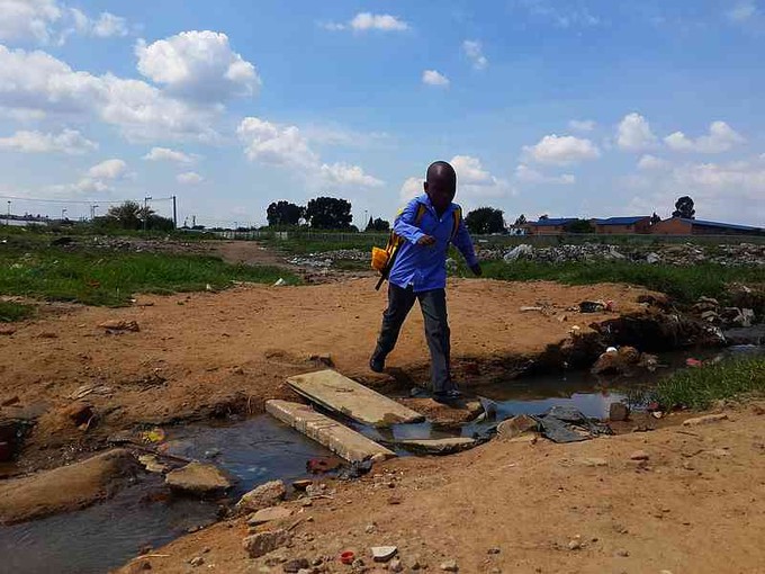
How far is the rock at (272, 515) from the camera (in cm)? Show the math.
Opposite edges: (247, 521), (292, 512)
Actual size: about 21.3 cm
Size in the image = sqrt((292 - 247)^2 + (521 - 512)^2) = 46 px
Focal length: about 670 px
Distance = focal length * actual size / size in the image = 670 * 21.3 / 46 = 310.2 cm
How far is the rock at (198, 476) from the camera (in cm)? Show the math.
Opposite edges: (166, 473), (231, 486)
Actual size: about 37.1 cm
Size in the image = sqrt((231 - 166)^2 + (486 - 473)^2) = 66 px
Distance = focal length * actual size / size in the image = 670 * 37.1 / 66 = 376.6 cm
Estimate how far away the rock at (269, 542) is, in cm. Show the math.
Opposite edges: (244, 549), (289, 534)
Actual size: about 19.0 cm
Size in the image = sqrt((289 - 244)^2 + (549 - 534)^2) = 47 px
Distance = focal length * actual size / size in the image = 670 * 19.0 / 47 = 270.9 cm
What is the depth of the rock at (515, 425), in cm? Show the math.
Opposite edges: (496, 430), (539, 423)
Actual size: about 29.5 cm
Size in the image = sqrt((539 - 496)^2 + (430 - 423)^2) = 44 px
Distance = focal length * actual size / size in the image = 670 * 29.5 / 44 = 449.2 cm
